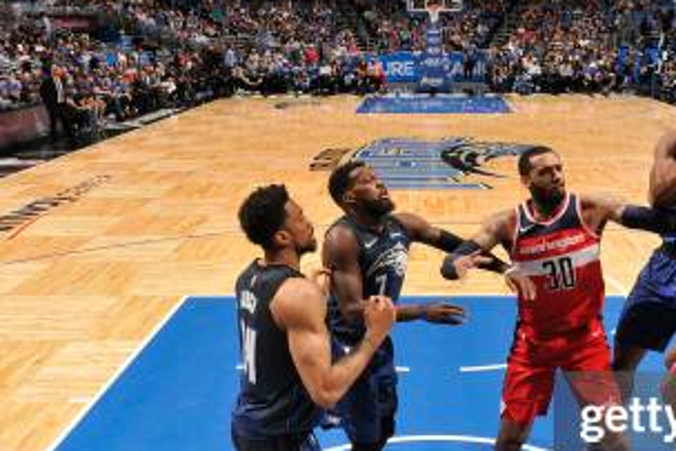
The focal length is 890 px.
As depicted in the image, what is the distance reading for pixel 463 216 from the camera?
1144 centimetres

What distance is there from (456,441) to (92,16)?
3387 centimetres

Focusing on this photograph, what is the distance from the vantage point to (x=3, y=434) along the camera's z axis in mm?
5823

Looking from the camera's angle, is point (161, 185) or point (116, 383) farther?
point (161, 185)

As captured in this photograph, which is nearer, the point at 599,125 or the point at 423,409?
the point at 423,409

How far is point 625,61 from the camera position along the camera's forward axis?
32497 millimetres

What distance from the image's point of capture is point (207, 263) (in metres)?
9.79

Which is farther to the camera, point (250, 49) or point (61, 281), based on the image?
point (250, 49)

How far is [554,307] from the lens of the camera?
4.05 m

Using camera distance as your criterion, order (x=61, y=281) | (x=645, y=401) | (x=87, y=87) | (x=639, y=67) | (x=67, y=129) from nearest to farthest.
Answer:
1. (x=645, y=401)
2. (x=61, y=281)
3. (x=67, y=129)
4. (x=87, y=87)
5. (x=639, y=67)

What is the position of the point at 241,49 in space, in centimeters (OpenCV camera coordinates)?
(-379, -699, 3704)

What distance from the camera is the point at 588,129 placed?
20.3 metres

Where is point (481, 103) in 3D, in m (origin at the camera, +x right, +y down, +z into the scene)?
(4.37, -3.70, 27.15)

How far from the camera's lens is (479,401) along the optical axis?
235 inches

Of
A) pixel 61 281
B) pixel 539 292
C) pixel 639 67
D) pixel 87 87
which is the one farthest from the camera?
pixel 639 67

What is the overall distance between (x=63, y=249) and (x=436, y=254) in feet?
13.8

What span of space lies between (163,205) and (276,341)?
10057 mm

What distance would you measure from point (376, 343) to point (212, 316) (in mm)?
5183

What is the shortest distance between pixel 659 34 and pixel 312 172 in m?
26.0

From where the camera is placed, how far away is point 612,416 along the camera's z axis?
401 cm

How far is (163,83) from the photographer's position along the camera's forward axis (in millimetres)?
28380

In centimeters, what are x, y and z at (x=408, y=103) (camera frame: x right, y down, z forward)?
(218, -372, 2765)

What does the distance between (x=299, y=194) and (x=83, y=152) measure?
6712 mm
